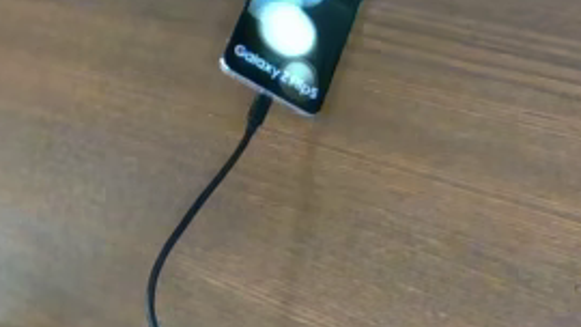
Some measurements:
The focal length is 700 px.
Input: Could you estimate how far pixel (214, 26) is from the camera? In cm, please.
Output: Around 50.2 centimeters.
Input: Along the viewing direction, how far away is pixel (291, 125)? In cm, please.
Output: The camera is 45.0 centimeters from pixel (291, 125).
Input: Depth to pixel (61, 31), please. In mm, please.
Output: 543 millimeters, roughly.
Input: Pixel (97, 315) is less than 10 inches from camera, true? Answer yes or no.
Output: no
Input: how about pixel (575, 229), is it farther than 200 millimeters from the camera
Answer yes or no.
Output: yes
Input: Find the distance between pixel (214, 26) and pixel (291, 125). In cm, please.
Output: Somewhere around 10.6 centimeters.
